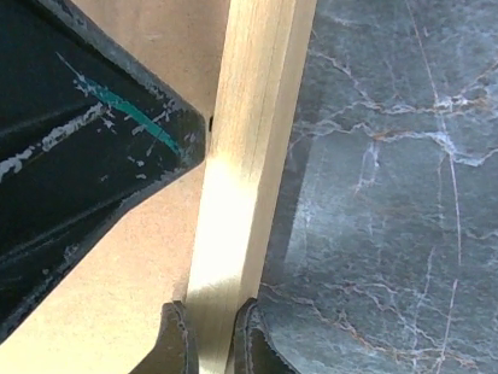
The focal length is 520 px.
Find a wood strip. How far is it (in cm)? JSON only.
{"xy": [273, 1], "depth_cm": 11.7}
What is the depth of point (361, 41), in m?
0.12
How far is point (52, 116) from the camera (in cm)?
8.7
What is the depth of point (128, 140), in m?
0.10
